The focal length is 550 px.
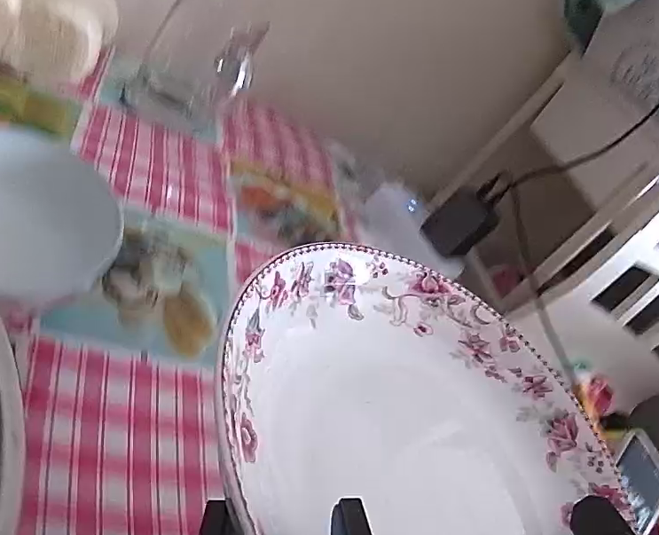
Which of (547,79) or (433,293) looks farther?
(547,79)

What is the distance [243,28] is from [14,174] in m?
0.228

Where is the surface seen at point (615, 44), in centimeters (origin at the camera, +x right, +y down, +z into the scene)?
(33.4, -27.5, 54.1)

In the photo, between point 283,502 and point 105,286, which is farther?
point 105,286

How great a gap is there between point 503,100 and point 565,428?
1.851 feet

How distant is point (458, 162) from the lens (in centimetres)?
73.2

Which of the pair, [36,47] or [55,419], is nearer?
[55,419]

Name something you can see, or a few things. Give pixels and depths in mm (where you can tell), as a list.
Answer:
- glass mug [197,59]
- checked tablecloth [121,441]: 230 mm
- pale blue bowl [11,219]: 240 mm
- floral plate [414,441]: 183 mm

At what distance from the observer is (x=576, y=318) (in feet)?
1.750

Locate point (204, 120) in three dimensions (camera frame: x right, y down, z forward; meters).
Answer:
(-0.105, -0.132, 0.457)

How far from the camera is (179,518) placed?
22.0 cm

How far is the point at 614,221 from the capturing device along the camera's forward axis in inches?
20.54

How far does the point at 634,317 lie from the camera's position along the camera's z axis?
591mm

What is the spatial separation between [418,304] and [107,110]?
32.3 cm

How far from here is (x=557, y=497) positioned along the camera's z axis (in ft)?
0.628

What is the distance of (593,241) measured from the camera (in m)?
0.539

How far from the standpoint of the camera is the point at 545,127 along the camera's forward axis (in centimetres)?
63.5

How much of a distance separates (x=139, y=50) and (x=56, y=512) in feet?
1.627
